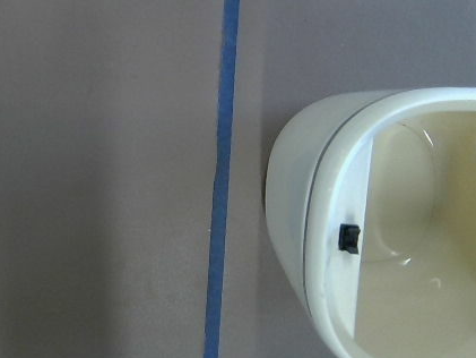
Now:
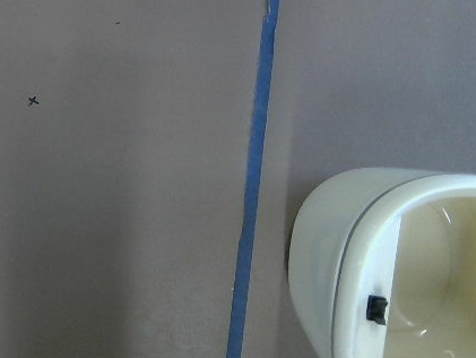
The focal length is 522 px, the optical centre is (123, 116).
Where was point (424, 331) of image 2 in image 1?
[408, 260]
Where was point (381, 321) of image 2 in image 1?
[354, 250]
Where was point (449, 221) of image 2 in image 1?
[430, 142]
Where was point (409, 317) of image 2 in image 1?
[393, 247]
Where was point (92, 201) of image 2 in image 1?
[58, 150]
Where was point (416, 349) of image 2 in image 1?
[401, 278]
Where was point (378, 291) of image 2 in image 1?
[350, 219]
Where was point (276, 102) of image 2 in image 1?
[246, 32]
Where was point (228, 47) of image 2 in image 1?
out of view
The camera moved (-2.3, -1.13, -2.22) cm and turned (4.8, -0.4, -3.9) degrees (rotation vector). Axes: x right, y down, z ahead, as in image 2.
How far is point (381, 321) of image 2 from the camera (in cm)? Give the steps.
In image 1: (354, 250)
Lens distortion: small
With the camera's turn undone = (354, 250) rotated by (-4.8, 0.4, 3.9) degrees = (353, 314)
Parallax in x = 353 - 381 = -28 px
Pixels from centre = 353 - 123 = 230 px
Depth = (focal length * move right - pixels from centre * move ahead) / parallax = (522 * (-2.3) - 230 * (-2.22)) / (-28) = (-1200.6 - (-510.6)) / (-28) = -690 / (-28) = 24.6 cm
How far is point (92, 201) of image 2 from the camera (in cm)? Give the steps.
In image 1: (58, 150)
Lens distortion: small
With the camera's turn undone = (58, 150) rotated by (-4.8, 0.4, 3.9) degrees = (57, 190)
Parallax in x = 57 - 92 = -35 px
Pixels from centre = 57 - 123 = -66 px
Depth = (focal length * move right - pixels from centre * move ahead) / parallax = (522 * (-2.3) - (-66) * (-2.22)) / (-35) = (-1200.6 - 146.52) / (-35) = -1347.12 / (-35) = 38.5 cm
